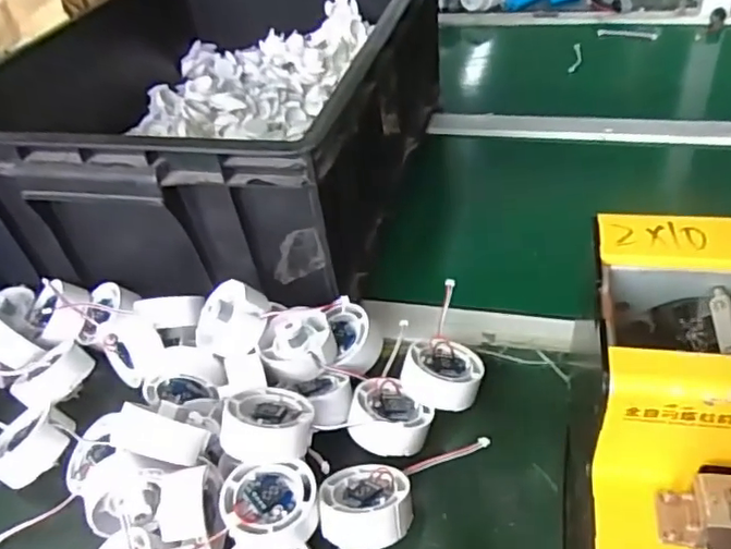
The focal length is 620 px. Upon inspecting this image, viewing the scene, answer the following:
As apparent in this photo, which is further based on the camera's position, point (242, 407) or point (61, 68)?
point (61, 68)

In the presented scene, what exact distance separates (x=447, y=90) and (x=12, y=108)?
0.815 metres

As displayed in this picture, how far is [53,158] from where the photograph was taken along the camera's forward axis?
451 mm

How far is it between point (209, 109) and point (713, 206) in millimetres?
869

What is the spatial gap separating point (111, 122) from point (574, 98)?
31.91 inches

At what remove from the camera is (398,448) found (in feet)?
1.281

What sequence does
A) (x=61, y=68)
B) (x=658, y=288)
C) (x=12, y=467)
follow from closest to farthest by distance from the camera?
(x=658, y=288)
(x=12, y=467)
(x=61, y=68)

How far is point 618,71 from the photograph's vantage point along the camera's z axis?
108.5 centimetres

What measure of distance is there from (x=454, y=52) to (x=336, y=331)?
893mm

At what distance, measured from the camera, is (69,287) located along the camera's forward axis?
1.717 feet

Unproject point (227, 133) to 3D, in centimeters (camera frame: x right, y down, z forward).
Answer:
(-14.3, -14.7, 66.8)

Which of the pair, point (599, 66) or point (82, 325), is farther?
point (599, 66)

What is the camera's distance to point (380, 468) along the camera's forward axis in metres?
0.378

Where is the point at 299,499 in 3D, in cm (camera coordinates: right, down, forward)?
(-3.7, 12.9, 35.0)

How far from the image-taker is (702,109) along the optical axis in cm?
95.5

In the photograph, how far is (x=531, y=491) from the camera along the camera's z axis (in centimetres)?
37.7

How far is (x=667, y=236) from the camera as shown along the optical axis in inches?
12.46

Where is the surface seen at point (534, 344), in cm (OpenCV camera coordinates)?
(12.9, 5.4, 45.9)

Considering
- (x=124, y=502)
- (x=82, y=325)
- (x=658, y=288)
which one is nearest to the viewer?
(x=658, y=288)

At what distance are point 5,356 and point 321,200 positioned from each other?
0.904ft

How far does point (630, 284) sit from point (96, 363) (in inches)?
15.49

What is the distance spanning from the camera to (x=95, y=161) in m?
0.448
